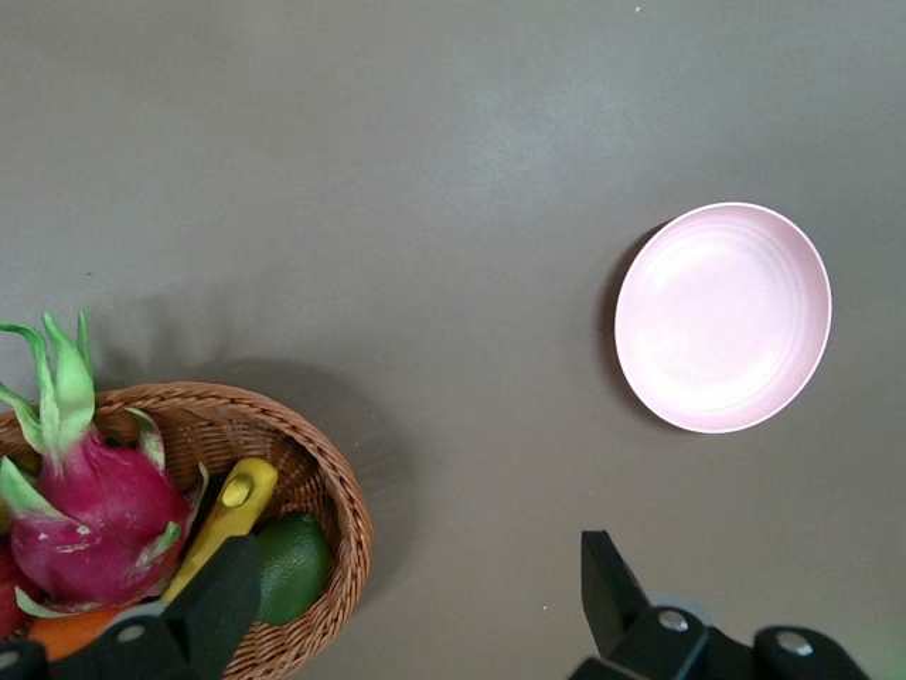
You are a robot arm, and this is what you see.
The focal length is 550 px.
Input: Looking at the picture, what's the actual width of the pink plate at (725, 296)? Tell me briefly.
Output: The width across the pink plate at (725, 296) works out to 19.7 centimetres.
Input: For this image, determine the depth of the pink plate at (725, 296). Tell me briefly.
Output: Seen from the camera, the pink plate at (725, 296) lies at a depth of 47.6 centimetres.
